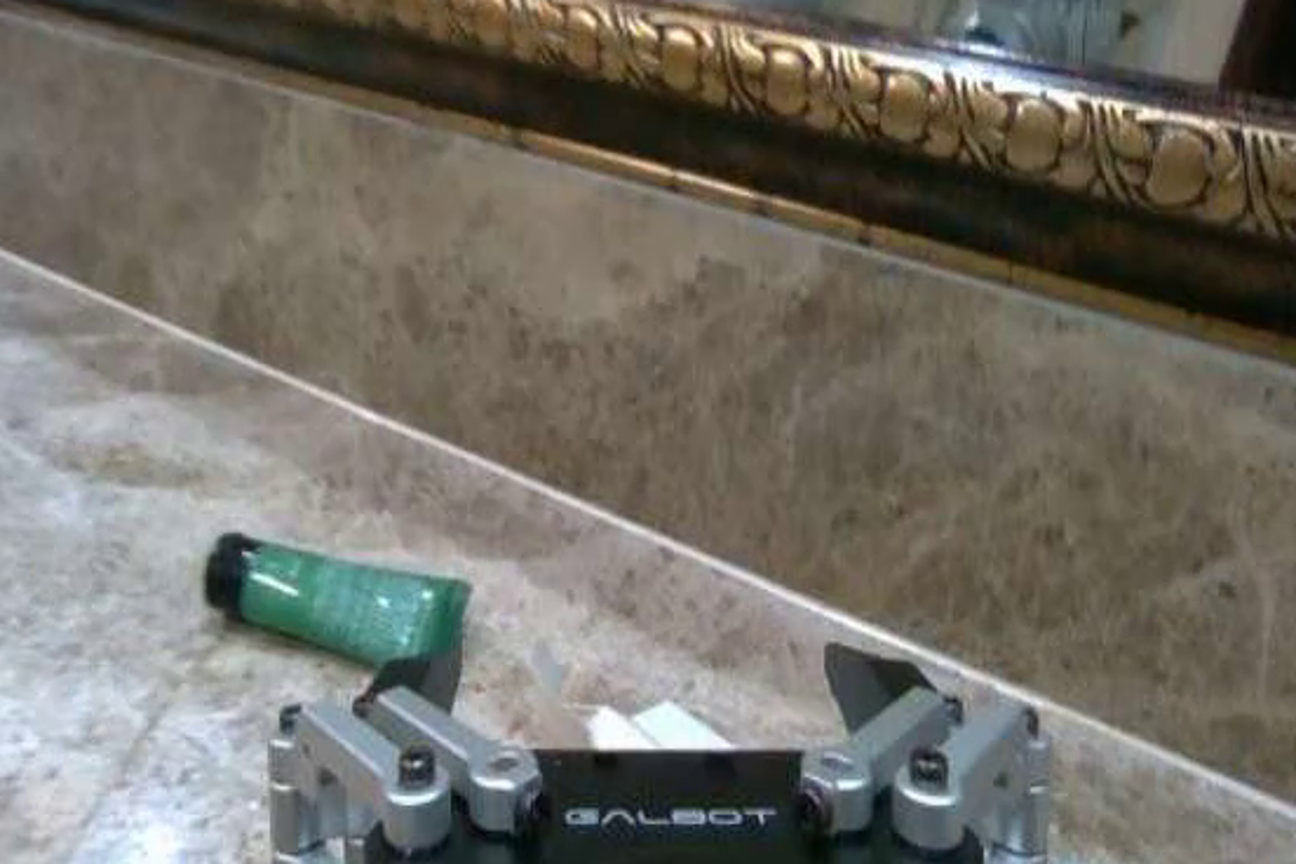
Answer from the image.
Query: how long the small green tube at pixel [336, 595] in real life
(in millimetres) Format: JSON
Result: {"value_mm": 102}
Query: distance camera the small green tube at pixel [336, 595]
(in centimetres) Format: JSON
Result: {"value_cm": 29.5}
